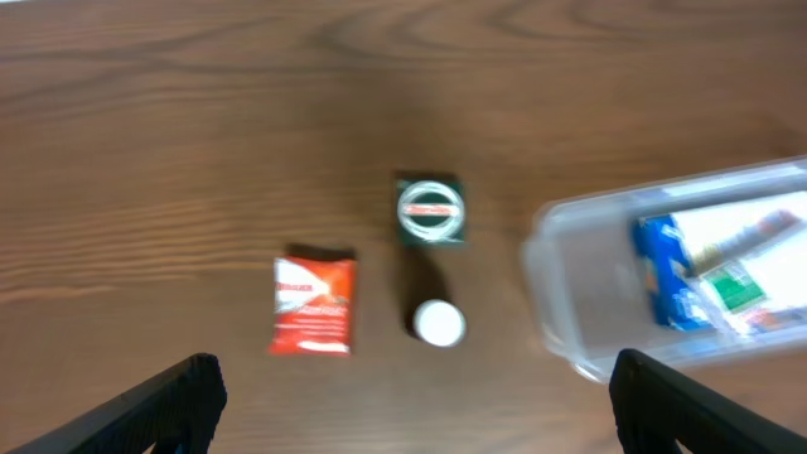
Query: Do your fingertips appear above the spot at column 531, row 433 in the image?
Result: Yes.
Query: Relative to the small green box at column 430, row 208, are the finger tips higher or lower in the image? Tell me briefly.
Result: The finger tips are lower in the image.
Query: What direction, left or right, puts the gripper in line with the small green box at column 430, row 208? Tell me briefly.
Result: Right, judging by the image.
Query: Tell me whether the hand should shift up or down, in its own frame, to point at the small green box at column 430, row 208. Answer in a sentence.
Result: Shift down.
